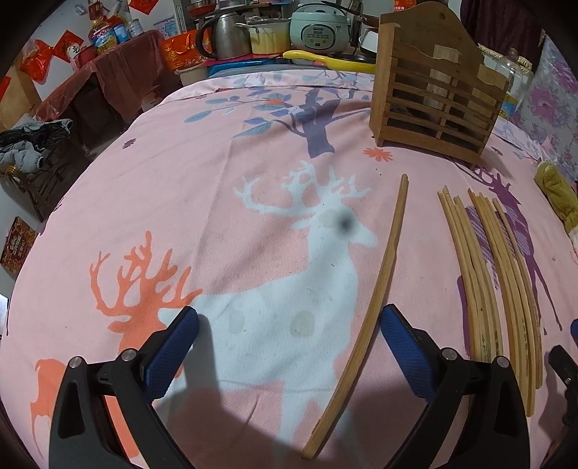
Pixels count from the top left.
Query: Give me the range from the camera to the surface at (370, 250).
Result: About 0.132 meters from the camera.
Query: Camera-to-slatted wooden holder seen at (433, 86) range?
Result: About 0.141 meters from the camera.
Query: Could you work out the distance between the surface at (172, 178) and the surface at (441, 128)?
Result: Roughly 0.279 meters.
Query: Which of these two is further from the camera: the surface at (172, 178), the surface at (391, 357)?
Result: The surface at (172, 178) is deeper.
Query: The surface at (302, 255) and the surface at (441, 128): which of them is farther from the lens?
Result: That would be the surface at (441, 128).
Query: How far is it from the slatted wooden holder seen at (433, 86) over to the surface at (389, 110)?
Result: It's about 0.058 meters.
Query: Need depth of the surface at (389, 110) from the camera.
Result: The surface at (389, 110) sits about 0.176 meters away.
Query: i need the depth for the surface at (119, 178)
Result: The depth is 0.189 meters.
